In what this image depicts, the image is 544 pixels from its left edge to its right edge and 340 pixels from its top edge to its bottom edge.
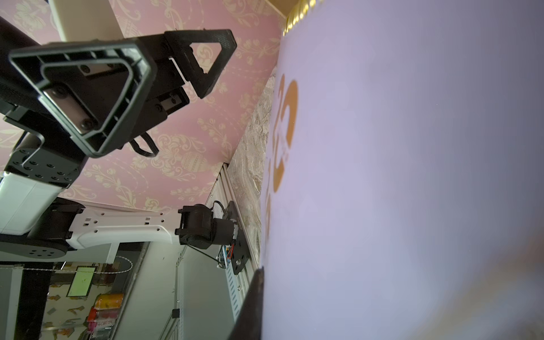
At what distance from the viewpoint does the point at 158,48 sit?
0.630ft

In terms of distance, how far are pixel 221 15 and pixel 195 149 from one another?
408 mm

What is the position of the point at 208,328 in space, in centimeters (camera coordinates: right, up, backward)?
(-17.6, -41.8, -52.7)

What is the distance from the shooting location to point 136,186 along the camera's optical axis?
2.274 ft

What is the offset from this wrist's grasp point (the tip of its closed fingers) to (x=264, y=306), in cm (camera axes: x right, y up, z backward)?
(-0.3, 0.3, 2.6)

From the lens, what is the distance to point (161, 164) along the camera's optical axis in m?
0.691

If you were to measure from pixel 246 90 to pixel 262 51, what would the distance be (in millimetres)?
129

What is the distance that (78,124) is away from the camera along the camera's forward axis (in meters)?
0.125

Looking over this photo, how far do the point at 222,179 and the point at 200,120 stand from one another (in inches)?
8.57

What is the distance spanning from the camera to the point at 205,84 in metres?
0.218

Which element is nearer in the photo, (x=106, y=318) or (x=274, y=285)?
(x=274, y=285)

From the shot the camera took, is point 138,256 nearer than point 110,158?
No

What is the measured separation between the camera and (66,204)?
38.5 centimetres

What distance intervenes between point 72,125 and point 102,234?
0.370m

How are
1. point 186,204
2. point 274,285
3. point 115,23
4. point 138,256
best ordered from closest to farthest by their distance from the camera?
point 274,285 → point 115,23 → point 186,204 → point 138,256

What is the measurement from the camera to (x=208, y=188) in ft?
2.643

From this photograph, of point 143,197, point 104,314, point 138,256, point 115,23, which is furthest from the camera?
point 104,314

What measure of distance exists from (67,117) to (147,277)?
114.0 cm

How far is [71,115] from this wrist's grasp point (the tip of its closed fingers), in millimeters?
156

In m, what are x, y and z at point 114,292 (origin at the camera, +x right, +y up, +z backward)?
(-0.865, -0.645, -1.044)

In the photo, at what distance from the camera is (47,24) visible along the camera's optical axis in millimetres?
445

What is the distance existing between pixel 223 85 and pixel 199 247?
473 millimetres

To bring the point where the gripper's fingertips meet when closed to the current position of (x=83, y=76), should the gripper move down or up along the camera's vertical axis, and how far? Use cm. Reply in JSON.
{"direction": "up", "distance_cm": 10.6}

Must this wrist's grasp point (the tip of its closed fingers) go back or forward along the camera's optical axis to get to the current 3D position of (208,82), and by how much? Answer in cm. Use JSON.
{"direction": "forward", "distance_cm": 12.0}

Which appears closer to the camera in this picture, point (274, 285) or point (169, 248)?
point (274, 285)

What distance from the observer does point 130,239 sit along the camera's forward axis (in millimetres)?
407

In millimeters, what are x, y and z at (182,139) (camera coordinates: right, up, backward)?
(-316, 91, -676)
